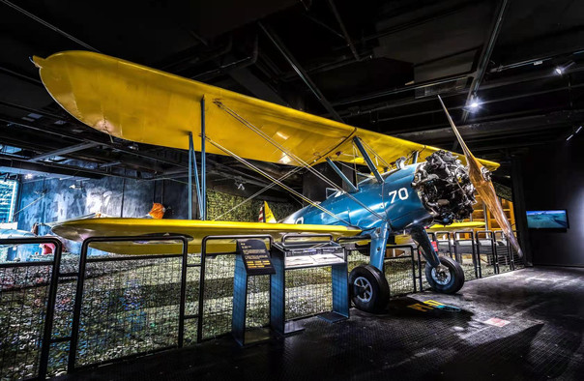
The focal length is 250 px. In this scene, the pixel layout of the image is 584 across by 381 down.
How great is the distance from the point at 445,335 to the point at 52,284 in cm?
301

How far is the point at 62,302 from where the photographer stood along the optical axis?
11.1ft

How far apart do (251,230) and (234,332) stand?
3.31 ft

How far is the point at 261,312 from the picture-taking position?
2957mm

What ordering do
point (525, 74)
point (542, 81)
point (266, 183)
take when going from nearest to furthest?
1. point (525, 74)
2. point (542, 81)
3. point (266, 183)

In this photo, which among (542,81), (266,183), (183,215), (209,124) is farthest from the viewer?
(266,183)

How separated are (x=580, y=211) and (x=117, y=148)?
483 inches

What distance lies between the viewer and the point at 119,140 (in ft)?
20.3

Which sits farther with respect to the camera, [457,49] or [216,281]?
[216,281]

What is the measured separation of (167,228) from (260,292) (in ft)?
7.81

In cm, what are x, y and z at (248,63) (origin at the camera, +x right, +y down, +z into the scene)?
(-58, -173, 335)

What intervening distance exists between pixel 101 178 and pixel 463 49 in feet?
45.6

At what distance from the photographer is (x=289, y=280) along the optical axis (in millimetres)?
4855

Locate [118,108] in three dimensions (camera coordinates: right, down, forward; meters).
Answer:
(-1.89, -0.89, 2.69)

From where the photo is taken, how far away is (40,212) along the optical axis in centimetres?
1357

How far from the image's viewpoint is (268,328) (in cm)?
228

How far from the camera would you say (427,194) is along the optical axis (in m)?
2.87

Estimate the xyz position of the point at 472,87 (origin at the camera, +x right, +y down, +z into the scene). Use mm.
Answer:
(3147, -1797, 4301)

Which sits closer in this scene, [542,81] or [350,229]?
[350,229]

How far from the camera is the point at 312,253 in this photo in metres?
2.35

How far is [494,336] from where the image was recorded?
6.98ft

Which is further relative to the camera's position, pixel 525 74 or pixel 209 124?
pixel 525 74

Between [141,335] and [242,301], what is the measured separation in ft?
3.78
